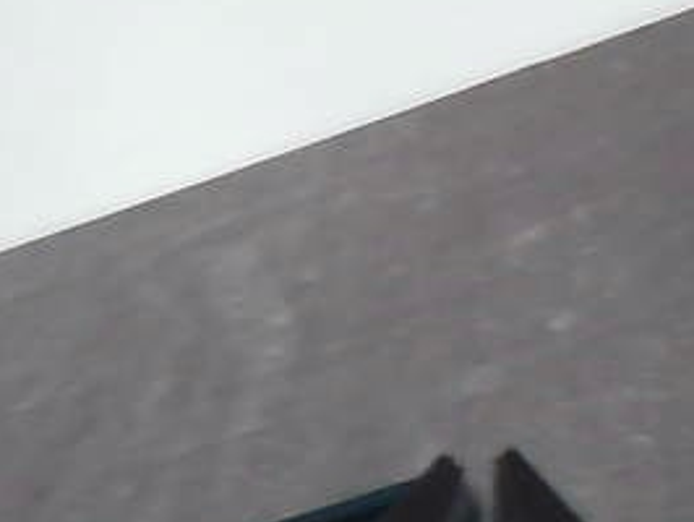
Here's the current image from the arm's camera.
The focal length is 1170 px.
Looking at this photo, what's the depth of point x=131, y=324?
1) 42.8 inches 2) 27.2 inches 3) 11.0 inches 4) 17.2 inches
2
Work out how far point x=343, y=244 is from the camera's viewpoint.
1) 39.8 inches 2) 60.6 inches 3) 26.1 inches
3
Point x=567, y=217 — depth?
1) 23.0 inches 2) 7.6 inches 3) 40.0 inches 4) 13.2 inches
1
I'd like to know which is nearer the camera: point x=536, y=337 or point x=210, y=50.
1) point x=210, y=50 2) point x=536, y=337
2
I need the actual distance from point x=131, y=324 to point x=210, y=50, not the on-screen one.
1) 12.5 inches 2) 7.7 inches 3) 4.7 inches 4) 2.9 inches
2
